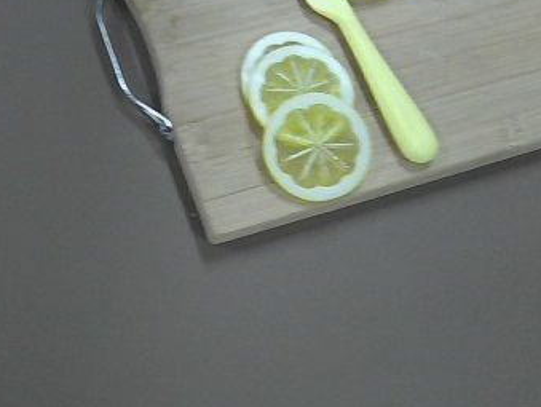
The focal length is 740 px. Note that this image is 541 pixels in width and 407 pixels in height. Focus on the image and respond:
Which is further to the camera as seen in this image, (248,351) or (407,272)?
(407,272)

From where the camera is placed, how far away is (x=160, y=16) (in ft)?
1.382

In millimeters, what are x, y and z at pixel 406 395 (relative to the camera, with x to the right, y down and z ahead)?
(73, 103, 394)

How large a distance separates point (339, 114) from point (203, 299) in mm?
123

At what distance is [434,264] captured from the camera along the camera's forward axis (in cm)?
42.2

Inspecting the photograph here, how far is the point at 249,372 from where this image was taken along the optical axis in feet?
1.260

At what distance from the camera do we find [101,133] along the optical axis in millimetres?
413

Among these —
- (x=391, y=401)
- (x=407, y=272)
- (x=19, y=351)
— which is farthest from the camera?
(x=407, y=272)

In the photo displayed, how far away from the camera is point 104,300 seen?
38.4 centimetres

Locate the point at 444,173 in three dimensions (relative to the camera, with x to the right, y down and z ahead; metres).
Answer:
(0.098, -0.017, 0.428)

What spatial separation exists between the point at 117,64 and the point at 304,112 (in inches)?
4.38

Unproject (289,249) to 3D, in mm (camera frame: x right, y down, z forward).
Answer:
(11, 26, 410)

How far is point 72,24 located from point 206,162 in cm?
11.7

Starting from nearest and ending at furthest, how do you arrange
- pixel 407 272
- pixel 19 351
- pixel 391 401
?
1. pixel 19 351
2. pixel 391 401
3. pixel 407 272

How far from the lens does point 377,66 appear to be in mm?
425

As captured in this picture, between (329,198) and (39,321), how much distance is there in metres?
0.166

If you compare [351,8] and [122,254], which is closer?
[122,254]

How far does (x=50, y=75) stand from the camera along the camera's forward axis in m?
0.419

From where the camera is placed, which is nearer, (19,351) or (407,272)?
(19,351)

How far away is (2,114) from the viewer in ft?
1.335

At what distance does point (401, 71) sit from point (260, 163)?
102mm

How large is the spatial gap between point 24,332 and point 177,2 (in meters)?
0.201

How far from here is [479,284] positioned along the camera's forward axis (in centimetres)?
42.2
